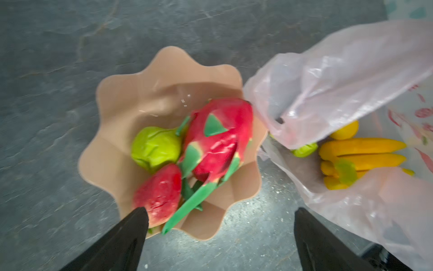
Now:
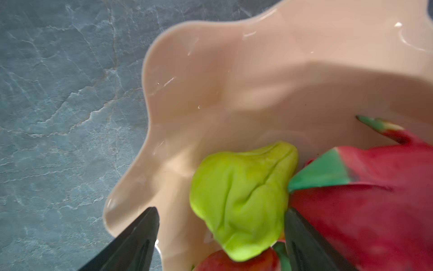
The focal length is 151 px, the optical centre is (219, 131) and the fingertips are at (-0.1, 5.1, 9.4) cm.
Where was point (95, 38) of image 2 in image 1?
[60, 96]
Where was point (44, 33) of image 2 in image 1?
[22, 99]
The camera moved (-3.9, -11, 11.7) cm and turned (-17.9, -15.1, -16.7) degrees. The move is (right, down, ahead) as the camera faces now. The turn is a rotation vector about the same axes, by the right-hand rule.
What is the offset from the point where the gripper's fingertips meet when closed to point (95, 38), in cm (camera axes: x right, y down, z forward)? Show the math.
In image 1: (60, 96)
Lens distortion: small
Corrected for the turn = (60, 96) rotated by (17.9, 15.1, 16.7) degrees = (130, 16)
Disparity in x = 130 − 95 = 35 px
Pixels from centre = 130 − 219 = -89 px
Depth = (focal length × move right − pixels from centre × move ahead) / disparity = (151 × (-3.9) − (-89) × 11.7) / 35 = (-588.9 − (-1041.3)) / 35 = 452.4 / 35 = 12.9 cm
Right of the camera ≈ -10.6 cm
Down from the camera ≈ -7.4 cm
From the fingertips = (right, down, depth) − fingertips = (-10.6, -7.4, 12.9) − (-0.1, 5.1, 9.4) = (-10.5, -12.5, 3.5) cm
If I closed now, would that point be between the fingertips? no
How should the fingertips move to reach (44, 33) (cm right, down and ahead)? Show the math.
In image 1: (22, 99)
Lens distortion: small
Corrected for the turn = (22, 99) rotated by (17.9, 15.1, 16.7) degrees = (103, 13)
Disparity in x = 103 − 44 = 59 px
Pixels from centre = 103 − 219 = -116 px
Depth = (focal length × move right − pixels from centre × move ahead) / disparity = (151 × (-3.9) − (-116) × 11.7) / 59 = (-588.9 − (-1357.2)) / 59 = 768.3 / 59 = 13.0 cm
Right of the camera ≈ -15.1 cm
Down from the camera ≈ -7.7 cm
From the fingertips = (right, down, depth) − fingertips = (-15.1, -7.7, 13.0) − (-0.1, 5.1, 9.4) = (-15.0, -12.8, 3.6) cm
If I closed now, would that point be between the fingertips? no
